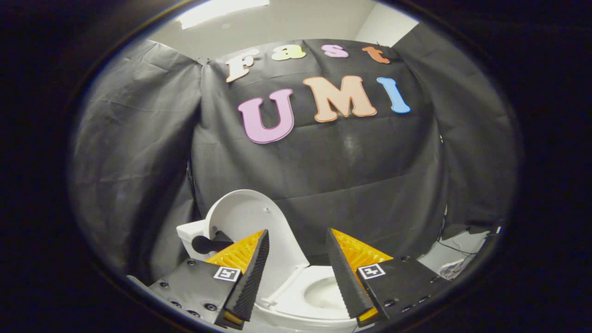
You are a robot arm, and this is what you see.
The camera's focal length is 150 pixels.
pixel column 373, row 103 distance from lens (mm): 646
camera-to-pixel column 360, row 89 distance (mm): 638
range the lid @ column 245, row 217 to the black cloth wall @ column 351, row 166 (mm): 517
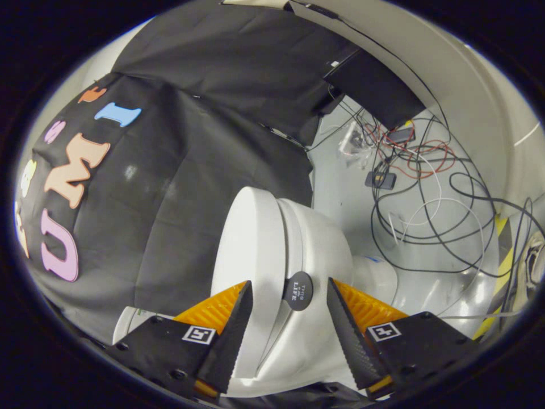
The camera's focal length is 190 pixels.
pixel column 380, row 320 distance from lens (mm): 69
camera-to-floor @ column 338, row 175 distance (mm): 680
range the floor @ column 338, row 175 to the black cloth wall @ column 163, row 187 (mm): 695
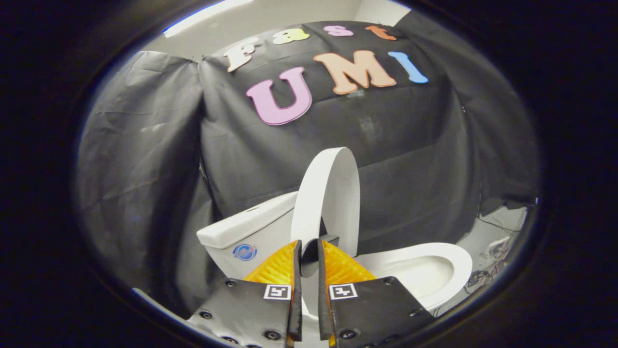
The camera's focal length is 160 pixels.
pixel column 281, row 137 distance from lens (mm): 661
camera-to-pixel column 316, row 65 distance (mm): 548
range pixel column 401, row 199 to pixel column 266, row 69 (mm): 983
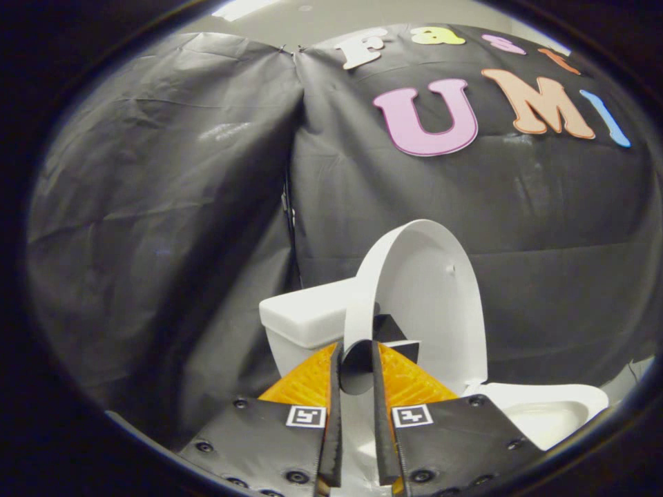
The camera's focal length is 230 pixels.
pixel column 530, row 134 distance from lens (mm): 348
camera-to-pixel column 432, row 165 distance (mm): 546
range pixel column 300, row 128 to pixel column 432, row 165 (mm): 521
